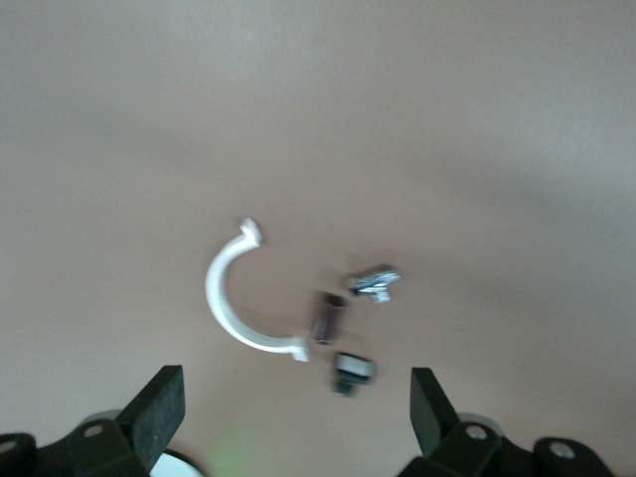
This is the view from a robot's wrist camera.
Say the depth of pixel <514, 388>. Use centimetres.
About 52.1 centimetres.
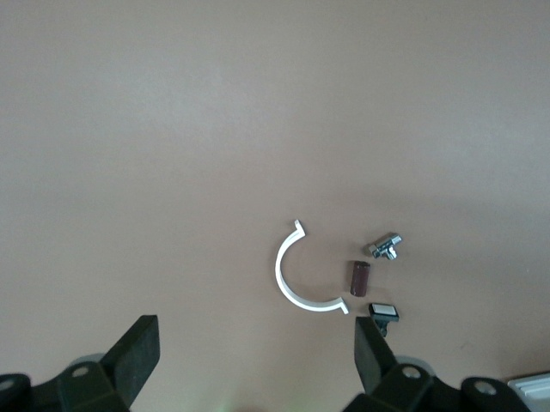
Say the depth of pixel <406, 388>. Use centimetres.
About 9.8 centimetres.
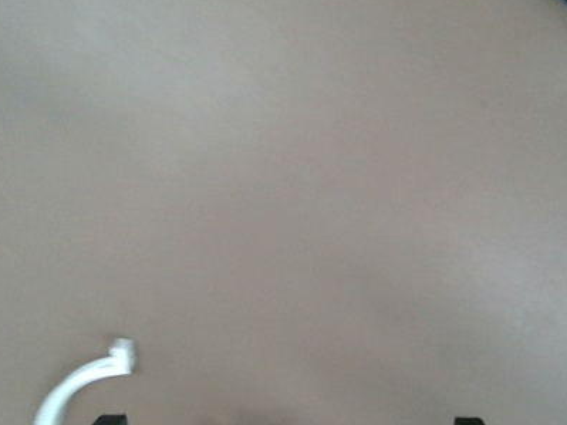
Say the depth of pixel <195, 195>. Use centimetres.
About 51.9 centimetres.
